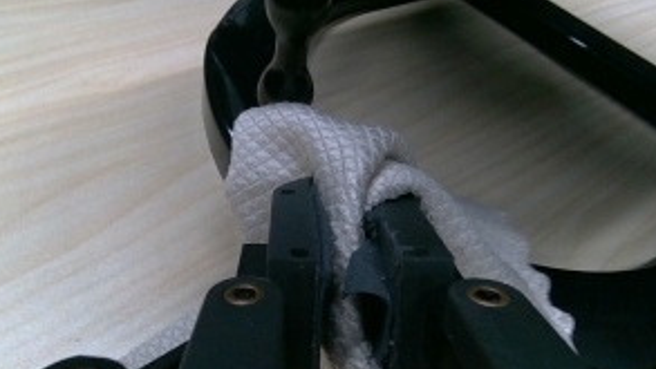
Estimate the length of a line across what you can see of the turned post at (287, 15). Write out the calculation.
Actual size ~ 1.5 cm
Endpoints: (268, 14), (324, 18)
Size in the image = sqrt((324 - 268)**2 + (18 - 14)**2) = 56 px
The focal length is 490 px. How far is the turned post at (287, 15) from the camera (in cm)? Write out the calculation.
Distance = focal length * actual size / size in the image = 490 * 1.5 / 56 = 13.1 cm
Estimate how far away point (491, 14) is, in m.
0.29
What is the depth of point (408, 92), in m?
0.23
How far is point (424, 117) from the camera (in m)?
0.22
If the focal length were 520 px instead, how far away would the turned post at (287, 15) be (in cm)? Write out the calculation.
Distance = focal length * actual size / size in the image = 520 * 1.5 / 56 = 13.9 cm
